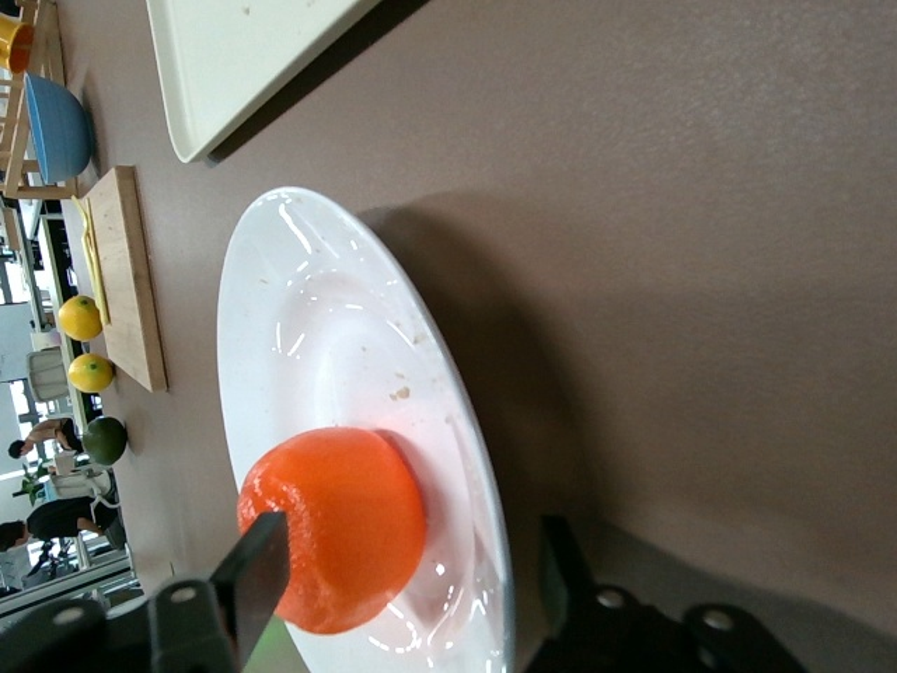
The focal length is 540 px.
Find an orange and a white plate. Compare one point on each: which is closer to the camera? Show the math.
Orange: at (344, 487), depth ~ 19.3 cm
White plate: at (331, 342), depth ~ 24.9 cm
Depths: 19.3 < 24.9
Closer: orange
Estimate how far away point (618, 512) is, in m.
0.147
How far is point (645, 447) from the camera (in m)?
0.137
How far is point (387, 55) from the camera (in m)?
0.193
